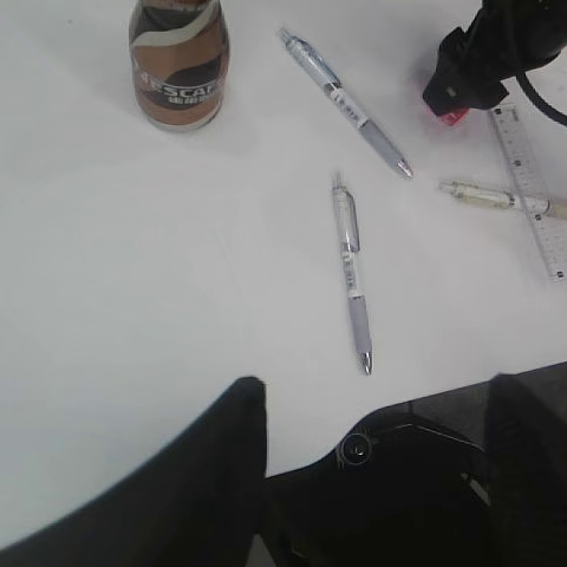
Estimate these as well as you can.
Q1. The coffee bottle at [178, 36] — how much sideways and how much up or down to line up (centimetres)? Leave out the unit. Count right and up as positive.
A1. (-10.3, 7.4)

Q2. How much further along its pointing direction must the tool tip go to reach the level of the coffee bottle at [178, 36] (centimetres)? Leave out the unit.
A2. 22.9

